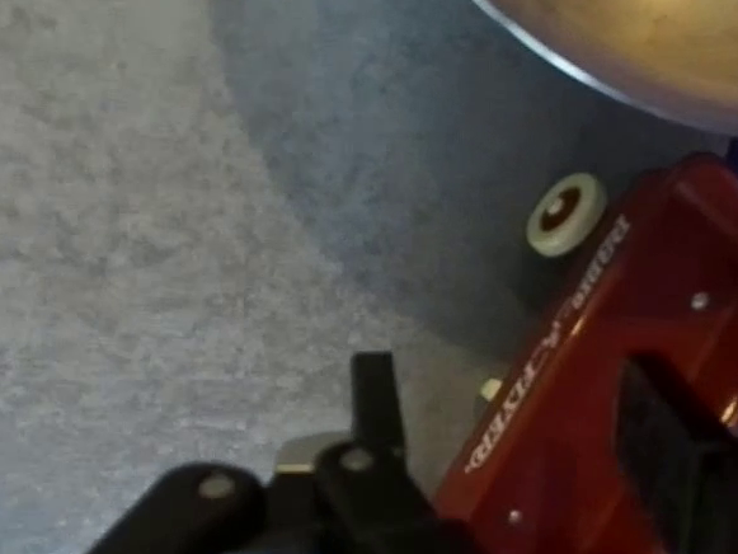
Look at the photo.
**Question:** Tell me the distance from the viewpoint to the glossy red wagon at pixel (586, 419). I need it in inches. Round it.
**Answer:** 8 in.

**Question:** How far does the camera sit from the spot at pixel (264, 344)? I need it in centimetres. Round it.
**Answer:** 21 cm.

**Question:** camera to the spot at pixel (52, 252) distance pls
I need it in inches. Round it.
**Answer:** 7 in.

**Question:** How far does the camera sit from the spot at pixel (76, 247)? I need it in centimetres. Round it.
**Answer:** 19 cm.

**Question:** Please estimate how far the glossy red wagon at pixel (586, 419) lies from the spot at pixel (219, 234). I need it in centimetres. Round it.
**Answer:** 9 cm.

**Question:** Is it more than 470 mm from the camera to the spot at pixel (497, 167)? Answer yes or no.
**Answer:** No.

